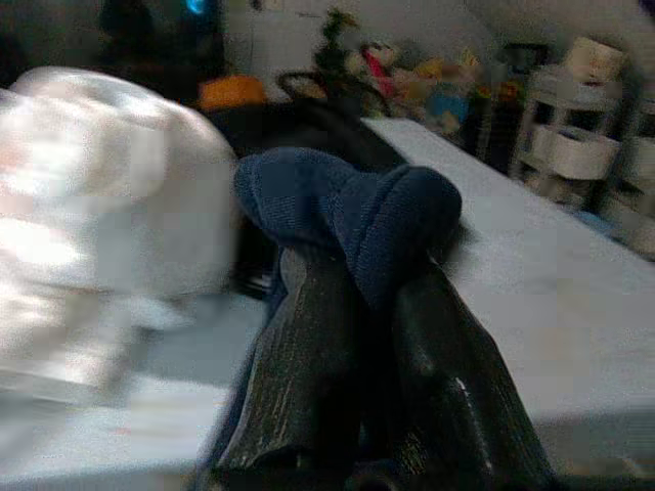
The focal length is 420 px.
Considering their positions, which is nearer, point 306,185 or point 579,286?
point 306,185

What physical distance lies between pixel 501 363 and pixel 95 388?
0.21 m

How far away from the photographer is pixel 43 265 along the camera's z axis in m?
0.23

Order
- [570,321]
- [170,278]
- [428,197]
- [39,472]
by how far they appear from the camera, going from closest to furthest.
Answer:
1. [428,197]
2. [39,472]
3. [170,278]
4. [570,321]

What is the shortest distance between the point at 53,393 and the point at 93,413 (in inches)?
0.85

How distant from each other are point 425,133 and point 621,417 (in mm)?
727

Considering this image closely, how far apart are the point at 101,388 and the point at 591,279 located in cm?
39.9

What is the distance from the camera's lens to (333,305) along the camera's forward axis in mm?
66

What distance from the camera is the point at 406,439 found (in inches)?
2.51

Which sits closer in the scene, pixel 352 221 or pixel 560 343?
pixel 352 221

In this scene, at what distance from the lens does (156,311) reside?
25.2cm

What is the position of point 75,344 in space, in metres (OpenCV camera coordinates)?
(-0.131, 0.053, 0.213)

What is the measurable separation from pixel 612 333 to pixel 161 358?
0.32m

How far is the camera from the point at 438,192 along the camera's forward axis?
2.89 inches

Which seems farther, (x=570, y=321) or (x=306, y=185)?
(x=570, y=321)

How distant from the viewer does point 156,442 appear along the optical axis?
0.650 feet

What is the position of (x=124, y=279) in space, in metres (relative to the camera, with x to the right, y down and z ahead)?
(-0.116, 0.021, 0.235)

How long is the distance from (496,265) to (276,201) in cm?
34.8

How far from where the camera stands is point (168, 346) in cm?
24.7

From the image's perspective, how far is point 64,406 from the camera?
206 mm

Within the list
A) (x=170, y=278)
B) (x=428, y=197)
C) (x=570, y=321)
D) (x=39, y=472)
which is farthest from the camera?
(x=570, y=321)

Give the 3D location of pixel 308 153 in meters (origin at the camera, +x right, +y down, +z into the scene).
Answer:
(-0.004, -0.019, 0.088)

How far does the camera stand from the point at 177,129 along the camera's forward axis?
0.791ft
